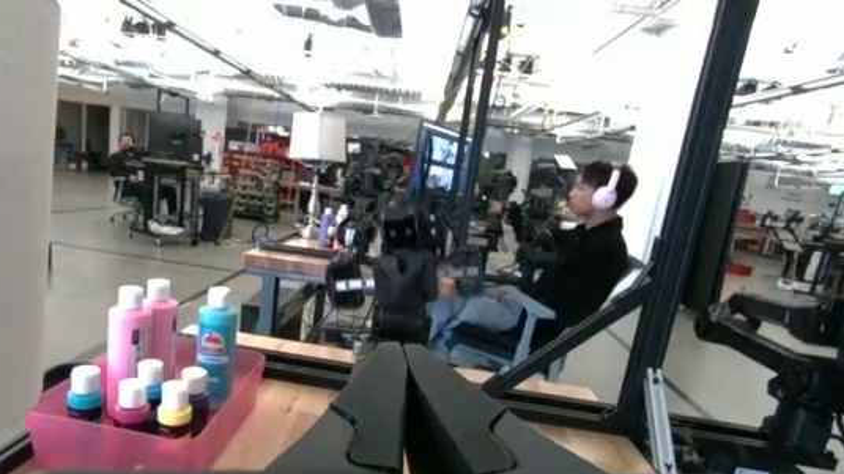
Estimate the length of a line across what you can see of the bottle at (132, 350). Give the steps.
Real span ≈ 4.5 cm
Edges: (107, 349), (147, 352)
Apparent span = √((147 − 107)² + (352 − 349)²) = 40 px
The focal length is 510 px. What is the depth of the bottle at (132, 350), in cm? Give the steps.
Distance = focal length × real span ÷ apparent span = 510 × 4.5 ÷ 40 = 57.4 cm
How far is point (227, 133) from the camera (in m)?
5.24
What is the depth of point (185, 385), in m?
0.53
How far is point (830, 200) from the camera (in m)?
4.19
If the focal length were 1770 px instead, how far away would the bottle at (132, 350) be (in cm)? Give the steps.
Distance = focal length × real span ÷ apparent span = 1770 × 4.5 ÷ 40 = 199.1 cm
